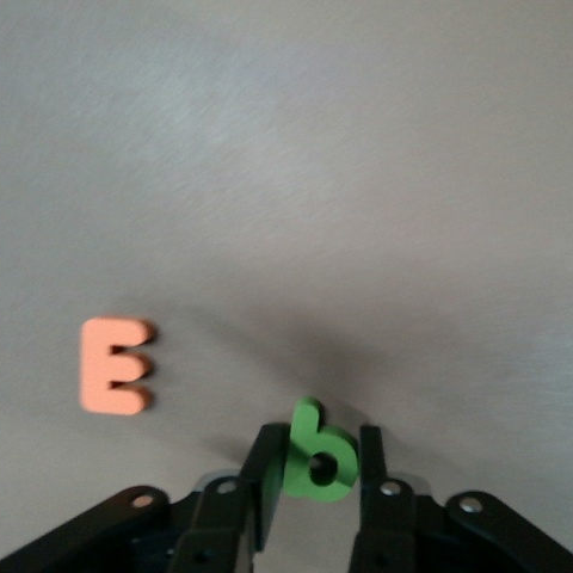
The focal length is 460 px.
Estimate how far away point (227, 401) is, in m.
0.157
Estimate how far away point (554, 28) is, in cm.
14.2
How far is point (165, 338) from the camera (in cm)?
15.4
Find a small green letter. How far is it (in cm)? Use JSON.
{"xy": [322, 458], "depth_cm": 15.9}
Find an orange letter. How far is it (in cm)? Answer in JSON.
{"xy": [108, 370], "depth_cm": 14.8}
